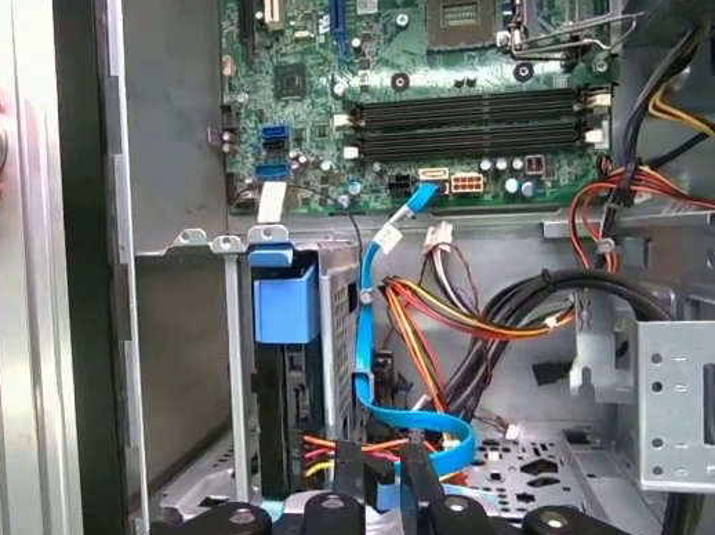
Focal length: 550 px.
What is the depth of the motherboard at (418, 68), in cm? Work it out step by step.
Physical size ≈ 24.3 cm
Opposite edges: (221, 68), (613, 68)
Size in the image = 613 - 221 = 392 px
Distance = focal length * physical size / size in the image = 550 * 24.3 / 392 = 34.1 cm
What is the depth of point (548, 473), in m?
0.30
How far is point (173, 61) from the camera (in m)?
0.31
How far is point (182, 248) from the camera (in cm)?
23.2
